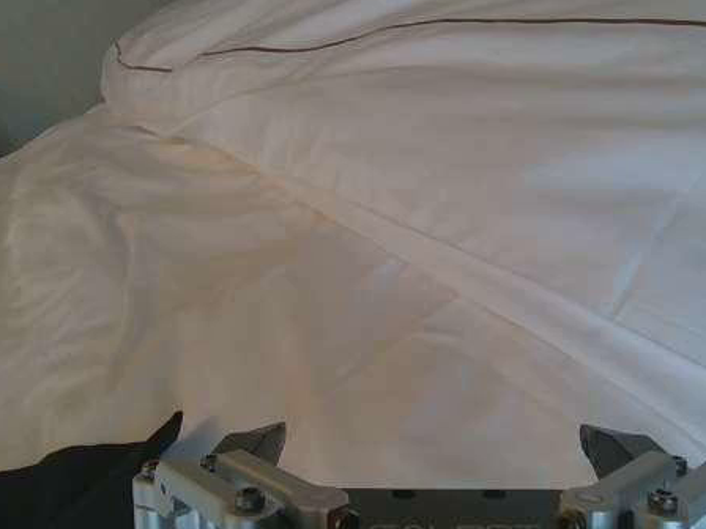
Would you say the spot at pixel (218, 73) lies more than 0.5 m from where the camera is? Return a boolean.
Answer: true
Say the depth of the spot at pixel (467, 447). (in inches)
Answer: about 11.0 in
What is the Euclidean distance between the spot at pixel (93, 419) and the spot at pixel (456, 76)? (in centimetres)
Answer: about 34.0 cm
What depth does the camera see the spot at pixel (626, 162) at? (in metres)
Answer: about 0.310 m
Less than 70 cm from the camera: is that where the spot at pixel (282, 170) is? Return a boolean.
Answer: true
